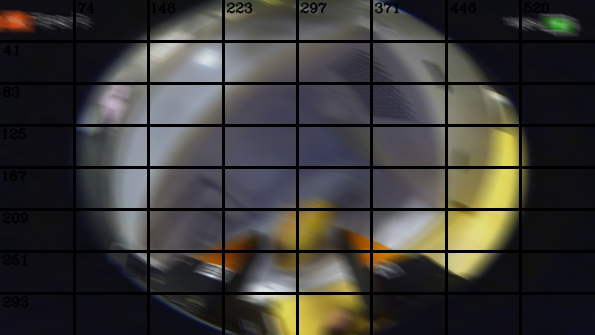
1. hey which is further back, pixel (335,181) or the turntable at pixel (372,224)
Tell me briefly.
Pixel (335,181) is the farther one.
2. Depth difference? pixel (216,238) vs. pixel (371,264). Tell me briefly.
Estimated 14.3 cm.
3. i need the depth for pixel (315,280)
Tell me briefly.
Pixel (315,280) sits about 13.2 cm away.
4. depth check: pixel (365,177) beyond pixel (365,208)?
Yep.
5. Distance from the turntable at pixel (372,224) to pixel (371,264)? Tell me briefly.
About 9.6 cm, straight-line.
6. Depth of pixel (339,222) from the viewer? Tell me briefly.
19.4 cm from the camera.
